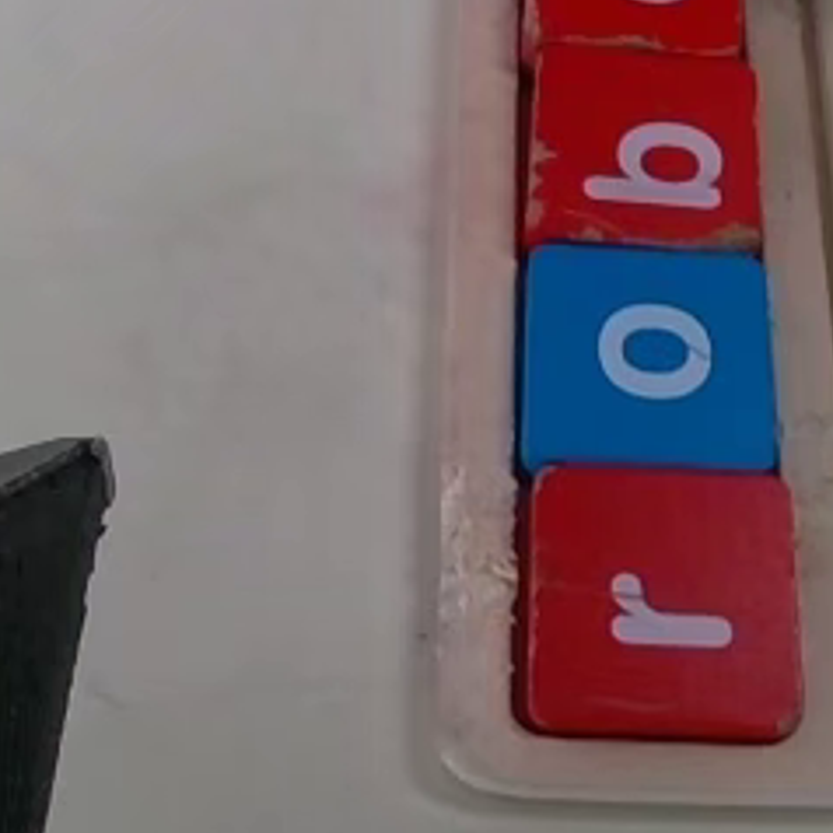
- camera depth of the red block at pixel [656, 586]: 15.6 centimetres.
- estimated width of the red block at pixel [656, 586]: 3.0 centimetres.
